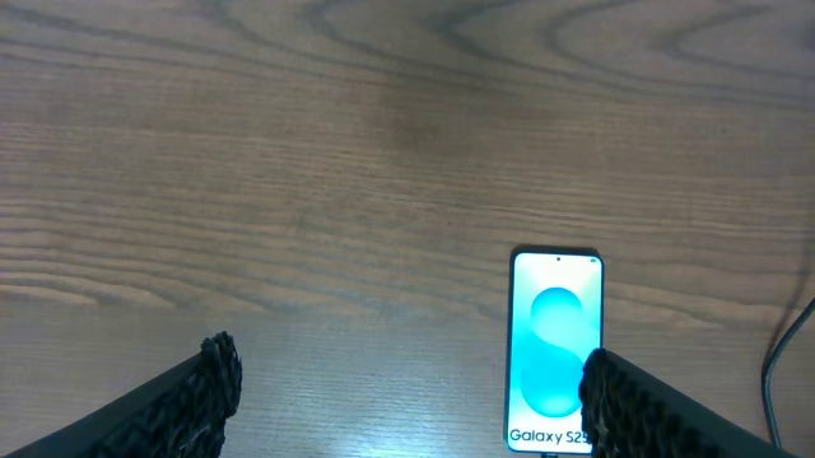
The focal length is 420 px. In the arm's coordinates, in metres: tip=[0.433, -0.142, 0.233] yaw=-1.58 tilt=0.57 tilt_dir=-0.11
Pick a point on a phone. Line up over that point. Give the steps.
Phone: pixel (557, 350)
Spot straight below the gripper: (388, 305)
Error right in the picture ≈ 0.133 m
Error up in the picture ≈ -0.034 m
Picture right, in the arm's axes = (cos(yaw), sin(yaw)) = (cos(-1.58), sin(-1.58)) = (-0.009, -1.000)
Picture up, in the arm's axes = (-sin(yaw), cos(yaw)) = (1.000, -0.009)
Move = error right × picture right + error up × picture up = 0.133 × (-0.009, -1.000) + (-0.034) × (1.000, -0.009) = (-0.035, -0.133) m
Goal = tip + move = (0.433, -0.142) + (-0.035, -0.133) = (0.398, -0.275) m
Length of the move = √((-0.035)² + (-0.133)²) = 0.138 m
Lined up already (within 0.02 m)? 0.138 ≥ 0.02, so no
